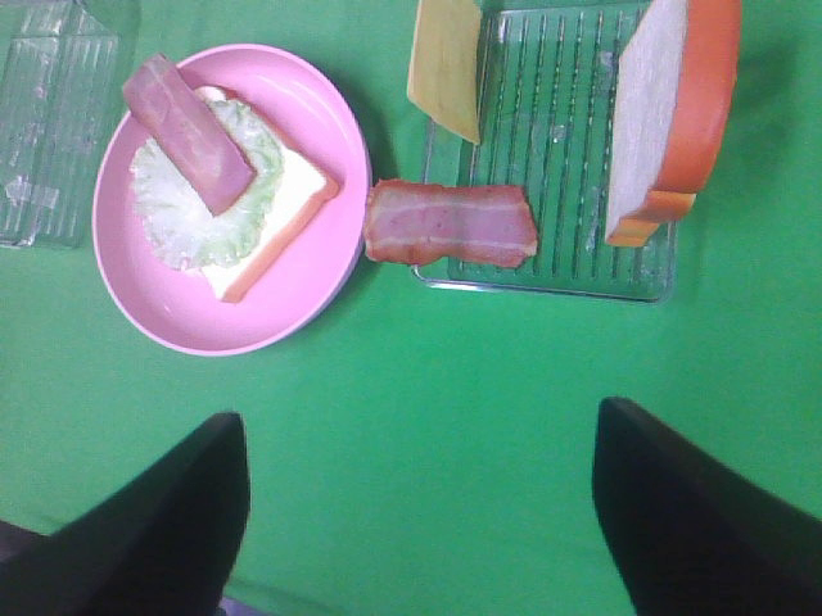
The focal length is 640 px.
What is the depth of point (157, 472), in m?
0.093
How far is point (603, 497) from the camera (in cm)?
11.5
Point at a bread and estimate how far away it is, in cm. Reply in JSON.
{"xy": [677, 63], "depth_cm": 23.9}
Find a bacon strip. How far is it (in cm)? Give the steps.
Location: (418, 223)
Endpoints: (449, 255), (453, 187)
Size in pixels = √((453 − 449)² + (255 − 187)²) = 68 px
True size ≈ 4.0 cm
Depth = focal length × true size ÷ size in pixels = 640 × 4.0 ÷ 68 = 37.6 cm
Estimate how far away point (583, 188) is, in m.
0.370
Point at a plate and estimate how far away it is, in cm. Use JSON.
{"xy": [172, 307], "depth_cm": 44.0}
